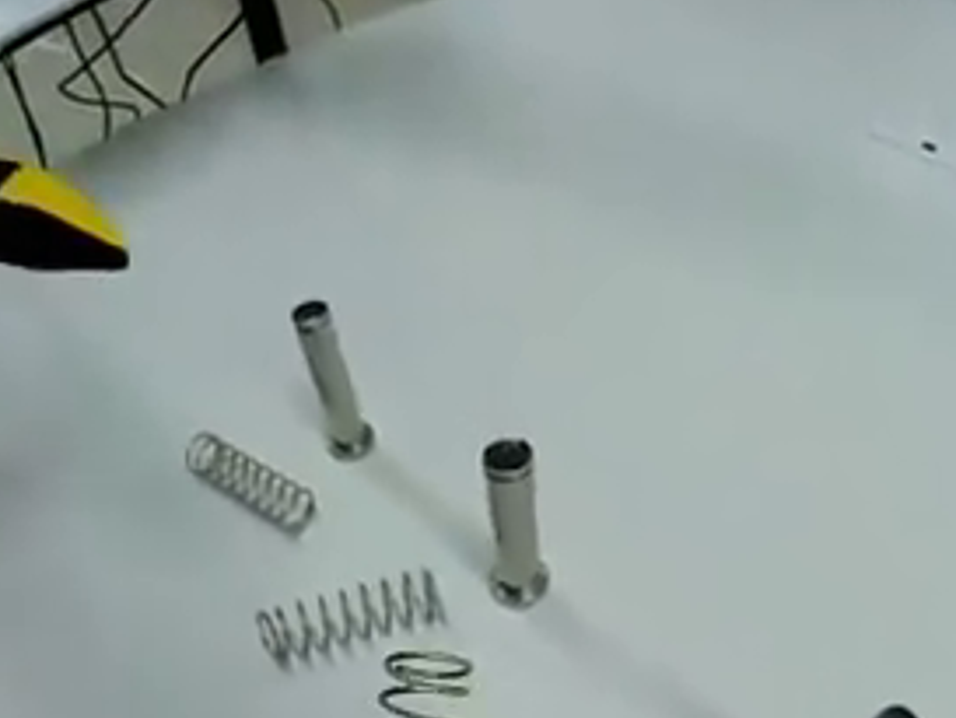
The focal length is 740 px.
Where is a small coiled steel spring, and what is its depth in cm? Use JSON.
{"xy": [365, 611], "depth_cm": 21.2}
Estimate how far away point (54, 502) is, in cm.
26.9
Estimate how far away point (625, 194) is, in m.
0.336
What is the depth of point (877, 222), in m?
0.292
